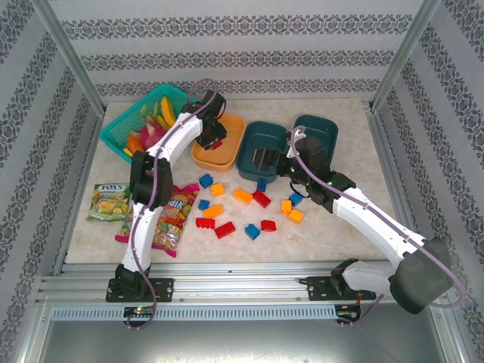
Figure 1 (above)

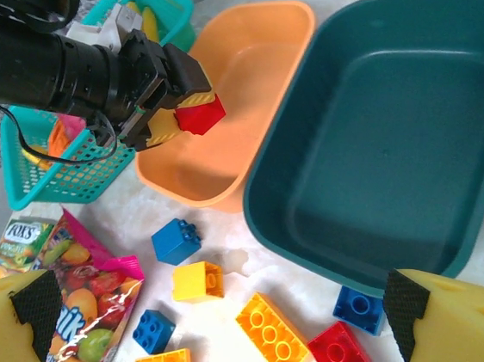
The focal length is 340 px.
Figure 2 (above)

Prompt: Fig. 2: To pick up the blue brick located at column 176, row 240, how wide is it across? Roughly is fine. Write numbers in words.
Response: five centimetres

